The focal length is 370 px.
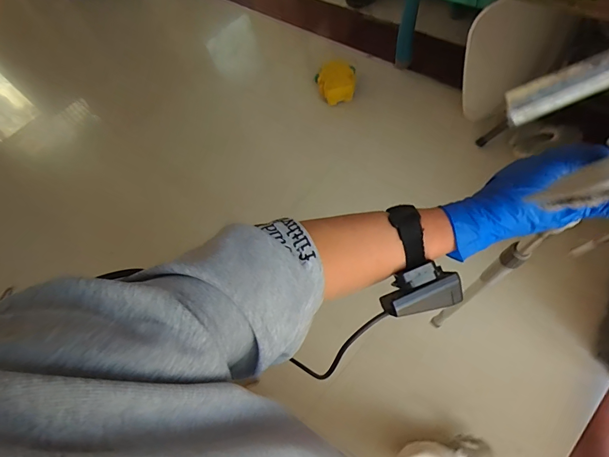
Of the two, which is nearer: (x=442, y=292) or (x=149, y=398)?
(x=149, y=398)

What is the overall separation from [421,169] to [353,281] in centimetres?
158.9

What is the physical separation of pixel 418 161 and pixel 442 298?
156.9cm

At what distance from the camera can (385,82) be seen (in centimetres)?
170.8

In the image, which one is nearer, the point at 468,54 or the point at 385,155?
the point at 468,54

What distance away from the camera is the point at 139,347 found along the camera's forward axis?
18.7 cm

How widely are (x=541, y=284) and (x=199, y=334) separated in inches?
44.42

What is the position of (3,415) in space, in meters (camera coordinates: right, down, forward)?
(-0.110, 0.068, 0.135)

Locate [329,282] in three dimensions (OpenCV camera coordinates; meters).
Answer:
(0.022, 0.047, 0.328)

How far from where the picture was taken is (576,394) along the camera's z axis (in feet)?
3.27

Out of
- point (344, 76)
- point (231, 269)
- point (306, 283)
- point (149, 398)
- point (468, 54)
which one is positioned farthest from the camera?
point (344, 76)

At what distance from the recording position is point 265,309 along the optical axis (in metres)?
0.27

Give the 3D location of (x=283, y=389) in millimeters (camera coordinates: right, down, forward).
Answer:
(-56, 438, 1008)

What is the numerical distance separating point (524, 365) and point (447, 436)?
0.951 ft

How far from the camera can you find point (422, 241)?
0.33m

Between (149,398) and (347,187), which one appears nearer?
(149,398)

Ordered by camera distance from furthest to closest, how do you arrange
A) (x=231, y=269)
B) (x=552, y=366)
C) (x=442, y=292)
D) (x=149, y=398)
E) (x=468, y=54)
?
(x=468, y=54) > (x=552, y=366) > (x=442, y=292) > (x=231, y=269) > (x=149, y=398)

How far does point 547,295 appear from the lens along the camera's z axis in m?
1.05

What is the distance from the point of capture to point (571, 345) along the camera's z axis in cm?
102.2

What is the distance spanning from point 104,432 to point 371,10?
212.9 centimetres

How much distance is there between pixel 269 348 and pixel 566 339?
42.65 inches

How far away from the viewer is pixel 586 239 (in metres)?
1.09

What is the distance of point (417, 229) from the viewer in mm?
330
